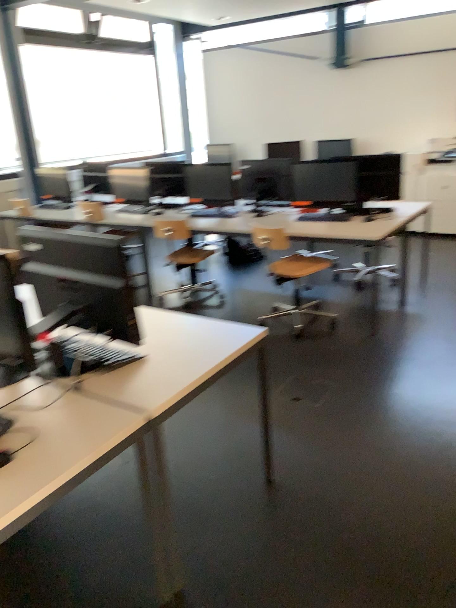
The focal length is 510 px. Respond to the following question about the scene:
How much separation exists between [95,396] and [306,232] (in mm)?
2365

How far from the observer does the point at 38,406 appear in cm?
162

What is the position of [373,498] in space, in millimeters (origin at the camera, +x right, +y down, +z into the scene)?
(621, 857, 2150)

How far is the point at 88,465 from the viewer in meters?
1.36

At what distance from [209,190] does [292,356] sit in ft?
6.07

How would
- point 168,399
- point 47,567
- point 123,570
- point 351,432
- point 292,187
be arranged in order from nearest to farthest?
point 168,399 → point 123,570 → point 47,567 → point 351,432 → point 292,187

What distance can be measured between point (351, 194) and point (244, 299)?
1.31 m

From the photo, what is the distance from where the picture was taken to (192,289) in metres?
4.74

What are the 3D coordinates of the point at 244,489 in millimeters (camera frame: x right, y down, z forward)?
(79, 858, 2258)

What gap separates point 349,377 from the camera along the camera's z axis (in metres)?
3.17

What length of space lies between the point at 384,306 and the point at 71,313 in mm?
3144

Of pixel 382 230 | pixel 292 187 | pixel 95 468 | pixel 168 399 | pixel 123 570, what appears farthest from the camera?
pixel 292 187

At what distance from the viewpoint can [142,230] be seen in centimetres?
442

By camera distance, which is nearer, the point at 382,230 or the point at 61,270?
the point at 61,270

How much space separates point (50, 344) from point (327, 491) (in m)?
1.33

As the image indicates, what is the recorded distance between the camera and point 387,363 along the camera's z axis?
3.30 metres

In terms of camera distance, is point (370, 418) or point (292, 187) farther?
point (292, 187)

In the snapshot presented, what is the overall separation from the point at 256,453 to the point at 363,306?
206cm

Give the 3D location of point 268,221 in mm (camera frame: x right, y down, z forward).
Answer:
(332, -612, 4047)

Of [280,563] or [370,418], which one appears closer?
[280,563]

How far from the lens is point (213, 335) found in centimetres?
208

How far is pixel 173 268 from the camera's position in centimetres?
463

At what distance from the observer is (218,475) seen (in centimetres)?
236
